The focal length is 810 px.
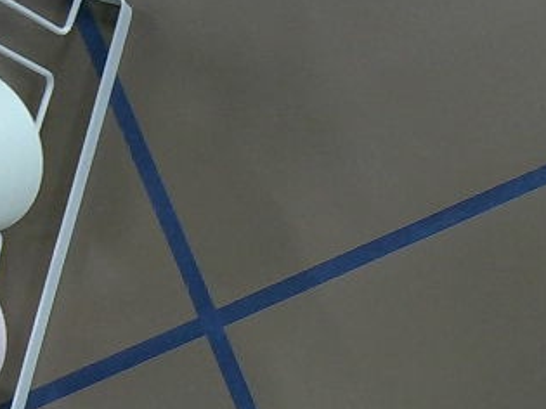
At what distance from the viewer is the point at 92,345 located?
434 mm

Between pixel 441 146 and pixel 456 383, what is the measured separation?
0.409ft

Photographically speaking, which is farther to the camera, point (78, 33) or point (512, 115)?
point (78, 33)

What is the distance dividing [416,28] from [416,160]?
0.232ft

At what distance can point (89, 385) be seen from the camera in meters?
0.433

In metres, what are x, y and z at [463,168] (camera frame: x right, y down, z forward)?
(0.100, -0.019, 0.419)

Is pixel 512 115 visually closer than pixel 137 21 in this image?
Yes

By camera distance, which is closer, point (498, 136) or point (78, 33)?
point (498, 136)

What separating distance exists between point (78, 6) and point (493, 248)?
0.838ft

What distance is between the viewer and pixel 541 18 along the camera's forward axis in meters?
0.421

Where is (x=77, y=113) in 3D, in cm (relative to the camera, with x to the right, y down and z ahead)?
(-10.4, -4.9, 44.6)

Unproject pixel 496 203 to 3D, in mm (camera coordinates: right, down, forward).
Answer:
(117, -1, 416)

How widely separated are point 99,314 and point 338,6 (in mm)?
208

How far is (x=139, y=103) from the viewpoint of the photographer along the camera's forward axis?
44.4cm

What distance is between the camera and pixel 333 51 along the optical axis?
433 mm

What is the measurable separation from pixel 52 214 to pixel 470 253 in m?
0.223

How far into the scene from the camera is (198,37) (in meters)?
0.443

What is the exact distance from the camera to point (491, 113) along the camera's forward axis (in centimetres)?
42.0

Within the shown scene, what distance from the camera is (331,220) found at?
0.425 m

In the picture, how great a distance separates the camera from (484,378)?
40.8cm

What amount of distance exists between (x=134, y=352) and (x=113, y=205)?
0.260 ft
